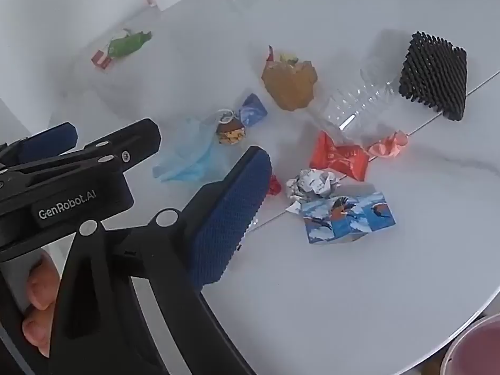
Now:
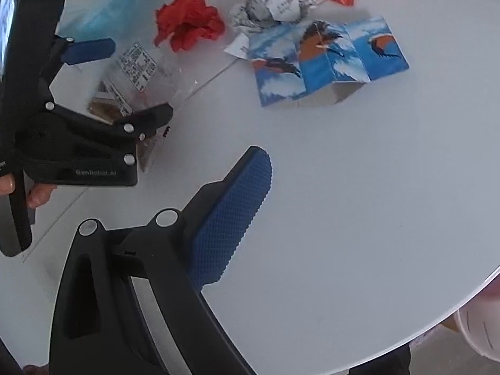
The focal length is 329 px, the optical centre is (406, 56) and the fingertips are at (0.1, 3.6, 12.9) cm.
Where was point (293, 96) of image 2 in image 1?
[327, 239]
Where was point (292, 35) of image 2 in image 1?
[326, 205]
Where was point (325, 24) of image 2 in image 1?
[345, 199]
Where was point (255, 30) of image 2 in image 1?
[304, 198]
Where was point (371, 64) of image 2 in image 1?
[373, 222]
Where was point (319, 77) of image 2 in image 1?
[342, 230]
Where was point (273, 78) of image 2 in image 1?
[316, 229]
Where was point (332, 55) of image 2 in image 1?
[349, 217]
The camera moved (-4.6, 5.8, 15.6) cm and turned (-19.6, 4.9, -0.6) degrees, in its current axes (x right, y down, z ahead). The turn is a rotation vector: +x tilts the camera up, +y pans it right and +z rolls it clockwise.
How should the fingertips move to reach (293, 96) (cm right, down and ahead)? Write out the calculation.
Match in image 1: (327, 239)
Lens distortion: too large to triangulate
Depth by eye ≈ 18.2 cm
Right of the camera ≈ -6.5 cm
Down from the camera ≈ 2.3 cm
From the fingertips = (right, down, depth) - fingertips = (-6.5, 2.3, 18.2) - (0.1, 3.6, 12.9) = (-6.6, -1.3, 5.3) cm
Between the fingers? no
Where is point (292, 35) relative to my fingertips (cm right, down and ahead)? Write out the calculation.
Match in image 1: (326, 205)
Lens distortion: too large to triangulate
Depth by eye ≈ 19.8 cm
Right of the camera ≈ -7.2 cm
Down from the camera ≈ -1.4 cm
From the fingertips = (right, down, depth) - fingertips = (-7.2, -1.4, 19.8) - (0.1, 3.6, 12.9) = (-7.3, -5.0, 6.9) cm
Between the fingers? no
